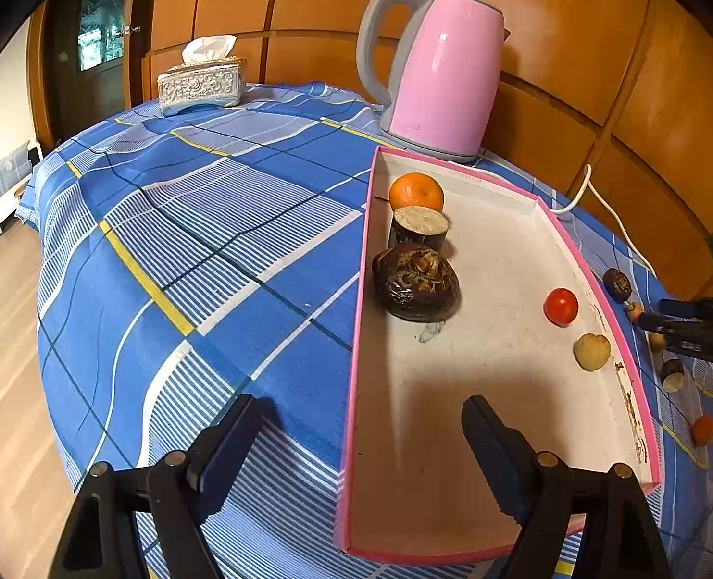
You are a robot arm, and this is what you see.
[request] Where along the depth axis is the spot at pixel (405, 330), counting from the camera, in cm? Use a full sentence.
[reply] From the look of it, the spot at pixel (405, 330) is 15 centimetres from the camera.
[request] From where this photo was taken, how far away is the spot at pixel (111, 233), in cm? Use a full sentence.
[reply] Relative to the camera, the spot at pixel (111, 233) sits at a depth of 17 centimetres.
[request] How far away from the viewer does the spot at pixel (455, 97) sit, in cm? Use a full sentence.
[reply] The spot at pixel (455, 97) appears at a camera distance of 29 centimetres.
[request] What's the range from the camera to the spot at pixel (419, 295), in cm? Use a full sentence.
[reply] The range from the camera to the spot at pixel (419, 295) is 14 centimetres.
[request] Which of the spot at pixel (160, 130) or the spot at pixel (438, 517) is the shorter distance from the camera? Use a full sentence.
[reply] Comparing the spot at pixel (160, 130) and the spot at pixel (438, 517), the smaller distance from the camera belongs to the spot at pixel (438, 517).
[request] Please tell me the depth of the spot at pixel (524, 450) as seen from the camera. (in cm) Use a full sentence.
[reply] The camera is separated from the spot at pixel (524, 450) by 7 centimetres.
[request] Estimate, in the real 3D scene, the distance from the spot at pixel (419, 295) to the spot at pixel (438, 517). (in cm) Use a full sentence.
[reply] Between the spot at pixel (419, 295) and the spot at pixel (438, 517), the distance is 10 centimetres.
